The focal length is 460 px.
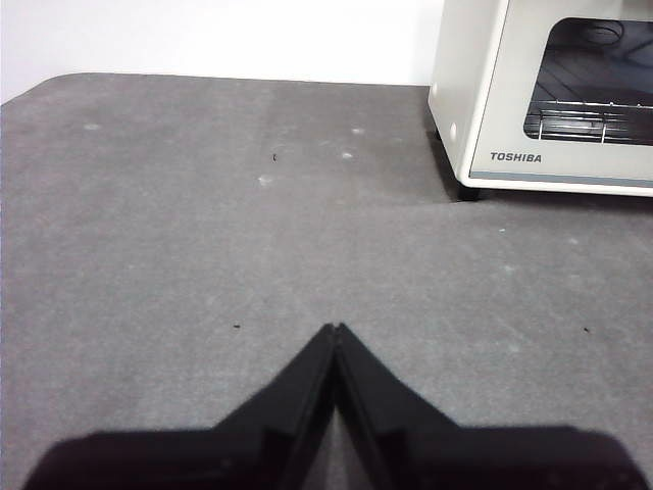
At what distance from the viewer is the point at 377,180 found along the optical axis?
1.445 ft

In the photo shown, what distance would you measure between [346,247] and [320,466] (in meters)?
0.26

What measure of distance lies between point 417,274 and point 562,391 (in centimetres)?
11.6

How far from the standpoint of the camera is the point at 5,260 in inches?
12.60

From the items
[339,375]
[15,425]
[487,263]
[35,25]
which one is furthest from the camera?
[35,25]

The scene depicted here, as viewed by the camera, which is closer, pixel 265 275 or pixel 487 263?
pixel 265 275

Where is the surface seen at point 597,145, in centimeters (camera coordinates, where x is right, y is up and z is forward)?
(20.7, 7.9, 36.7)

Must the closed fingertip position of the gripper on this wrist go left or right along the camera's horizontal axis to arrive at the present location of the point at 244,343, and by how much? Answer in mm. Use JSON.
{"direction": "left", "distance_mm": 53}

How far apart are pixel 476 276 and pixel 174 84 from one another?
20.29 inches

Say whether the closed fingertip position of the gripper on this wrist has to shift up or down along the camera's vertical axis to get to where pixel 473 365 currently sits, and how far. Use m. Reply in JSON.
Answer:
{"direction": "down", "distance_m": 0.039}

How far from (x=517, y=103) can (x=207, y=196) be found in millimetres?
261

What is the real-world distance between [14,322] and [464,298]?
278mm

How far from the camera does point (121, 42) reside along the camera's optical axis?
0.65m

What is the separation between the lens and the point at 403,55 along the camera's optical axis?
672 mm

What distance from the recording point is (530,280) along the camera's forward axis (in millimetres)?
328

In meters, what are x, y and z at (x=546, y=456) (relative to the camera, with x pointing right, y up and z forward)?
(0.024, -0.024, 0.052)

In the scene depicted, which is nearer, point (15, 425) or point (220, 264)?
point (15, 425)

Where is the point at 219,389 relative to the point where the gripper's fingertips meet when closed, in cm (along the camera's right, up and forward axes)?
(-6.1, -4.6, 12.0)

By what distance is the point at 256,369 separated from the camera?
25.5cm

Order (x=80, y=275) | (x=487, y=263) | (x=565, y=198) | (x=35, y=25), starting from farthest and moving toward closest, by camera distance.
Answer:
(x=35, y=25) → (x=565, y=198) → (x=487, y=263) → (x=80, y=275)

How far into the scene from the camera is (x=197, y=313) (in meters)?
0.29

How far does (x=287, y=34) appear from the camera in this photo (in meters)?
0.65

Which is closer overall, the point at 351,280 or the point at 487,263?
the point at 351,280

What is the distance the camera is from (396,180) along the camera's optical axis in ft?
1.45

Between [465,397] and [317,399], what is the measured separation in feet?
0.58

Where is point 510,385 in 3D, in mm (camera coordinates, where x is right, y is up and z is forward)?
(96, -76, 253)

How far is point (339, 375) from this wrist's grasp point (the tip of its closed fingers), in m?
0.01
